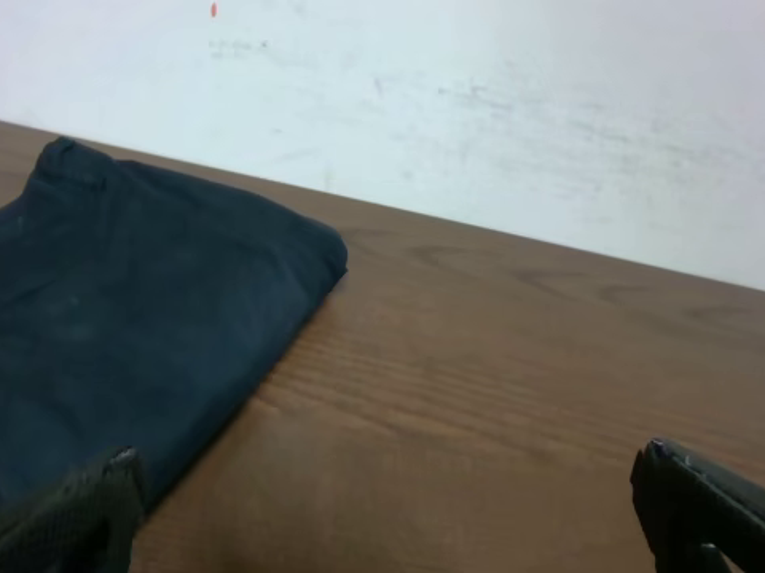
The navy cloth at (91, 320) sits 270 mm from the gripper's fingertips.
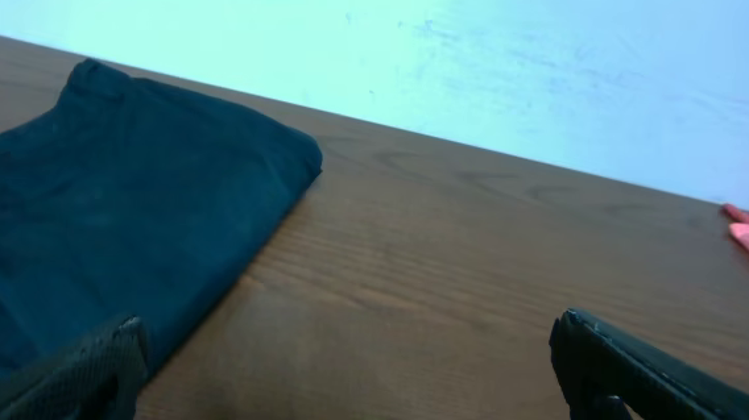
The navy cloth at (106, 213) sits 265 mm from the gripper's fingertips.
